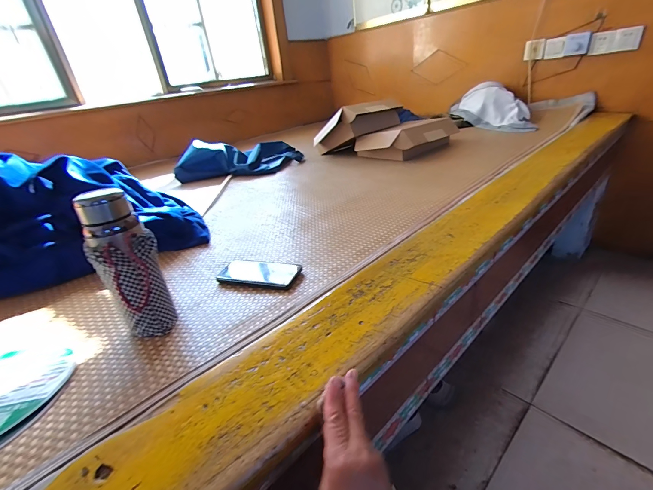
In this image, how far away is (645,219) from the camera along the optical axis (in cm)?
153.8

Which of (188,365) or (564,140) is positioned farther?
(564,140)

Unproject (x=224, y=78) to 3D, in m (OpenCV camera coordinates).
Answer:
(-0.701, -1.143, 2.168)

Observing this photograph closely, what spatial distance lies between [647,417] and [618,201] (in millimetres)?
1085

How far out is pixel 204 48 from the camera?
2.028m

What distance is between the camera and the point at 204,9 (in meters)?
1.964

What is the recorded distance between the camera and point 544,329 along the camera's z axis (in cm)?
125.4

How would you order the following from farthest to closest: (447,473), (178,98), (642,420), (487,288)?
1. (178,98)
2. (642,420)
3. (447,473)
4. (487,288)

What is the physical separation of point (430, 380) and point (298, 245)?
0.404m

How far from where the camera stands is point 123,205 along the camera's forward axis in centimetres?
45.3

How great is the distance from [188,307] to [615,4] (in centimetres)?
203.7

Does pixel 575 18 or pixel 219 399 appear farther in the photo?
pixel 575 18

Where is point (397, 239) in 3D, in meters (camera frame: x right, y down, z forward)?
(0.157, -0.013, 0.701)

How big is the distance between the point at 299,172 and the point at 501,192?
79.4cm

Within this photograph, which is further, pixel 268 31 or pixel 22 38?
pixel 268 31

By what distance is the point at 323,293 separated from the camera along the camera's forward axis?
1.806ft

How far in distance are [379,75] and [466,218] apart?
6.437 ft

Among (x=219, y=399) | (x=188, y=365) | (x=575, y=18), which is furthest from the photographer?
(x=575, y=18)

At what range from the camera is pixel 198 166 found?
4.426 feet

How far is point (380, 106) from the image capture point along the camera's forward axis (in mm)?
1411

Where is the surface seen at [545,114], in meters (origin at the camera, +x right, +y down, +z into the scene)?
(1.093, -0.648, 1.573)

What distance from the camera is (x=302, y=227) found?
827mm

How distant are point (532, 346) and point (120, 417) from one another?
1309mm
